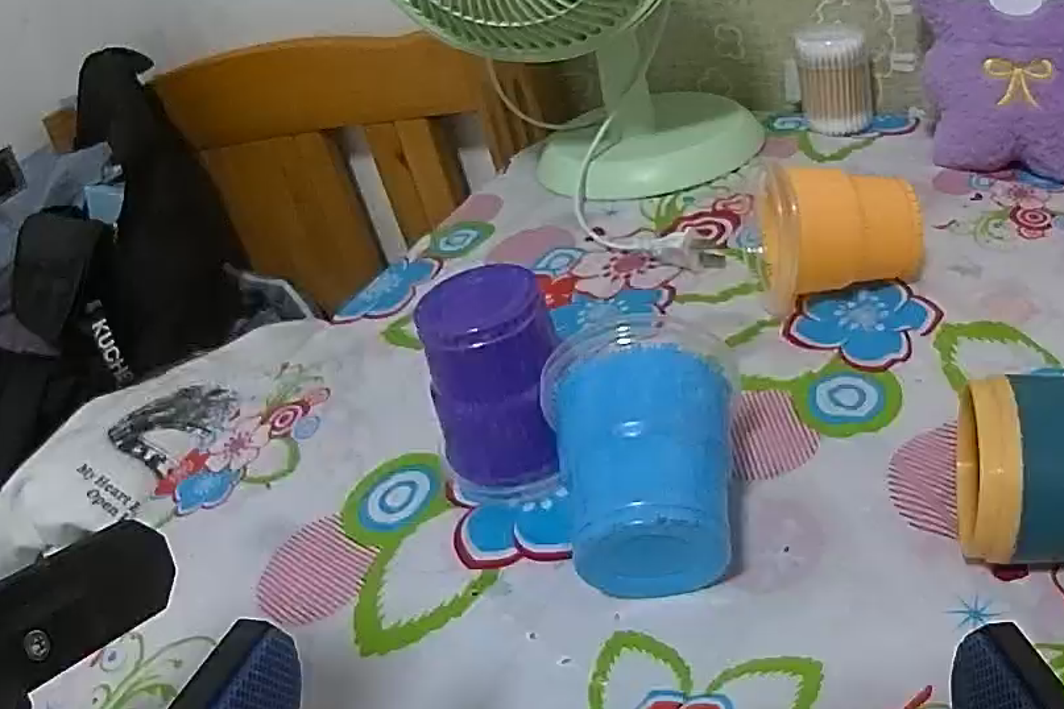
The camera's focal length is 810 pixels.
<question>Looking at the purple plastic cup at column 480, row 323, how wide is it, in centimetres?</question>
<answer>Approximately 4.5 cm</answer>
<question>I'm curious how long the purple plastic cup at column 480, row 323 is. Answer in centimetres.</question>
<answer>Approximately 9.4 cm</answer>
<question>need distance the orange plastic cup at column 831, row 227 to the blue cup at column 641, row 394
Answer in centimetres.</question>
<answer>Approximately 15.1 cm</answer>
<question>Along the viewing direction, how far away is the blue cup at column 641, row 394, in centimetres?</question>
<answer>Approximately 27.9 cm</answer>
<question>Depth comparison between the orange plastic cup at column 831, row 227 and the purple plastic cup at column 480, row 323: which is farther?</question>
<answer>The orange plastic cup</answer>
